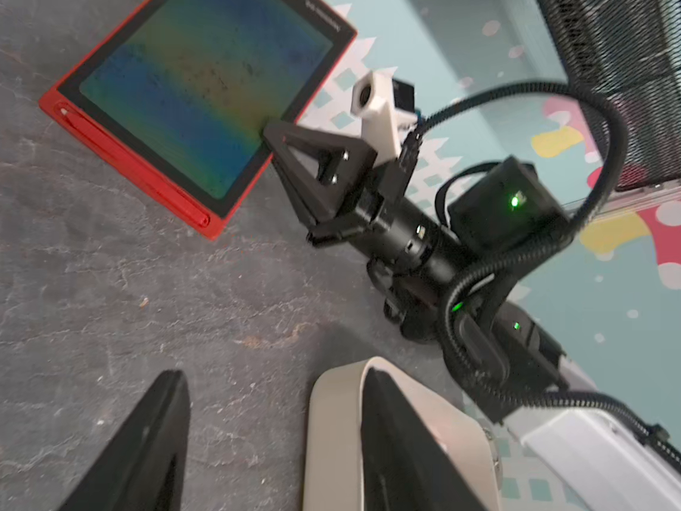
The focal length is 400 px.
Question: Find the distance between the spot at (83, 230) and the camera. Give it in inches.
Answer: Measured from the camera, the spot at (83, 230) is 11.9 in away.

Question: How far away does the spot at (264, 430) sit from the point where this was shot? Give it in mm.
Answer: The range from the camera to the spot at (264, 430) is 419 mm.

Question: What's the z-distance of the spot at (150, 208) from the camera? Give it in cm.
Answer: The estimated depth of the spot at (150, 208) from the camera is 37.1 cm.

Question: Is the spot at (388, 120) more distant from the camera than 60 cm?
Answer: nope

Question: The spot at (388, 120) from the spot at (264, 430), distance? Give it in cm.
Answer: Straight-line distance, the spot at (388, 120) to the spot at (264, 430): 30.9 cm.

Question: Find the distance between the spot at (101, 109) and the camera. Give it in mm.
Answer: Seen from the camera, the spot at (101, 109) lies at a depth of 262 mm.

